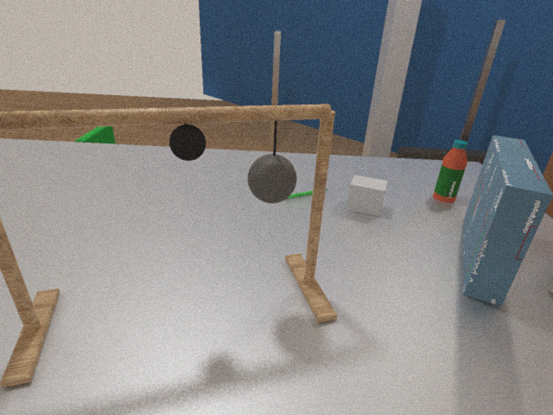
**Can you see whether the spot at pixel x=304, y=109 or the box at x=502, y=219 is farther from the camera?**
The box at x=502, y=219

**how far away is the bottle at x=451, y=173 from the ball at x=271, y=178
A rough figure will do.**
Roughly 604 mm

**Less than 650 mm between the lens and the bottle at x=451, y=173?**
No

**Is the ball at x=271, y=178 less than 300 mm from the camera?**
No

**Do you think the spot at pixel x=83, y=361 or the spot at pixel x=464, y=231 is closer to the camera?**
The spot at pixel x=83, y=361

